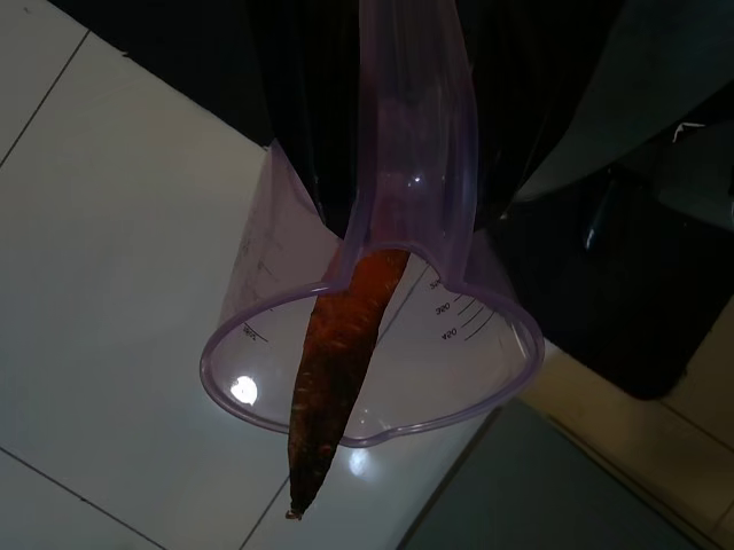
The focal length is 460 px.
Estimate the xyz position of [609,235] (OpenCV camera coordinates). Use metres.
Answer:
(0.367, -0.074, 0.686)

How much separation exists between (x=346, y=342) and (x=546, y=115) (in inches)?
2.74

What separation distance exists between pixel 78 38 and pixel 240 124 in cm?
24.9

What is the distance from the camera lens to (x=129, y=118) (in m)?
0.631

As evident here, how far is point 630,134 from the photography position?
0.133 meters

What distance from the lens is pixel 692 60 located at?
0.354 feet

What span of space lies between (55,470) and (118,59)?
59.8 centimetres

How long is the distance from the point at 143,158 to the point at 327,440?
63.2cm

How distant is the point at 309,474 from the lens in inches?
4.75

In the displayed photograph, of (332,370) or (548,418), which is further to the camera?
(548,418)

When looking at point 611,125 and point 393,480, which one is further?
point 393,480

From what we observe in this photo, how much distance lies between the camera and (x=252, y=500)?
705mm

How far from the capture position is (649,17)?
0.091 meters

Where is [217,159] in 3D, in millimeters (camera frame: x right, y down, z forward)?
(-208, -174, 636)

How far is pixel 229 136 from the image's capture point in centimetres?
63.5

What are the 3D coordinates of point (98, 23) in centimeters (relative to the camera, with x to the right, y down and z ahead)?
(-36.8, -35.9, 62.4)

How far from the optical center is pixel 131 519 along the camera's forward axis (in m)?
0.683

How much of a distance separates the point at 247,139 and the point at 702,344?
764mm

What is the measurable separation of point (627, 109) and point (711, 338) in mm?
776

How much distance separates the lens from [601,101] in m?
0.114

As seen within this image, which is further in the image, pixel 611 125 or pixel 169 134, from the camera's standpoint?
pixel 169 134
